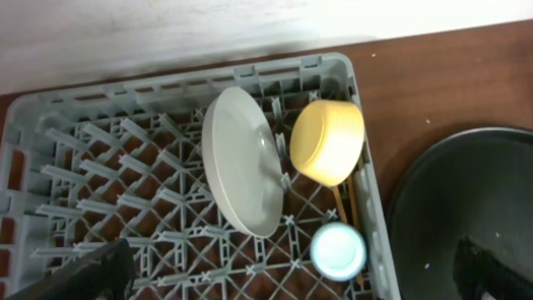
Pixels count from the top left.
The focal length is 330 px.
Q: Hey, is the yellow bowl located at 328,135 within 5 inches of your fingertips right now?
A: No
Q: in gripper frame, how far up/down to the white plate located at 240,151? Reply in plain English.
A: Shift 5.2 inches down.
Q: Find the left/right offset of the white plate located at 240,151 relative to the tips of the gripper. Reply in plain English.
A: About 2.9 inches left.
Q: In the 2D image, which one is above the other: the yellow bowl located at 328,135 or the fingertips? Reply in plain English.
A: The yellow bowl located at 328,135 appears above the fingertips in the 2D image.
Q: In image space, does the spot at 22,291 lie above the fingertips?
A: No.
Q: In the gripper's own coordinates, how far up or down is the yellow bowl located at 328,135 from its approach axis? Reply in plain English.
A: It's 3.9 inches down.
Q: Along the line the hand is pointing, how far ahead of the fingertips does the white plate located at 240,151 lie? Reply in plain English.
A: It's 12.1 inches.
